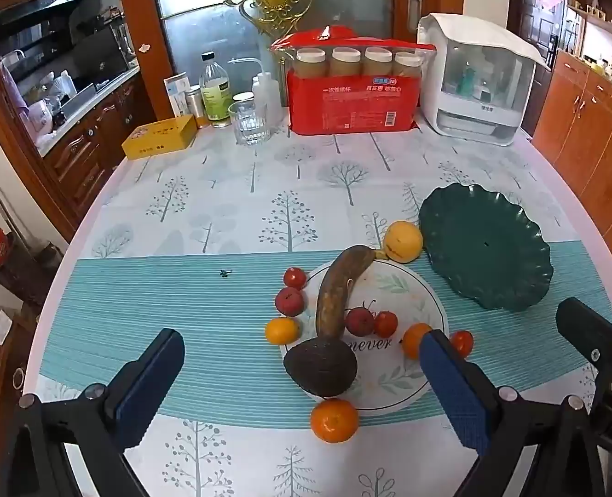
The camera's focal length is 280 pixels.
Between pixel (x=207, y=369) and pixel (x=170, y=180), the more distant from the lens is pixel (x=170, y=180).
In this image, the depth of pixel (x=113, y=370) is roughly 11.1 inches.
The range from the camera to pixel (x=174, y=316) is 13.2 inches.
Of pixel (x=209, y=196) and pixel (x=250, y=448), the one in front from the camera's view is pixel (x=250, y=448).
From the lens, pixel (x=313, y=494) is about 7.9 inches away.
